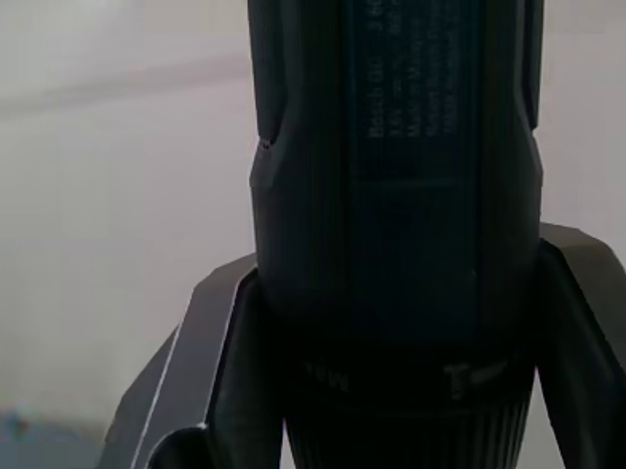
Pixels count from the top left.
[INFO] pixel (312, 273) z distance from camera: 7.0 centimetres
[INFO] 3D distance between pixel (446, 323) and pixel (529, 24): 3.3 centimetres
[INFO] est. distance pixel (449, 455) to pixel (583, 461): 1.7 centimetres
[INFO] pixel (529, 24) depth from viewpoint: 6.1 centimetres
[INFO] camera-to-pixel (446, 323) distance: 6.9 centimetres
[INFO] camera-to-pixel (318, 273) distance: 7.0 centimetres
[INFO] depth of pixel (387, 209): 6.5 centimetres
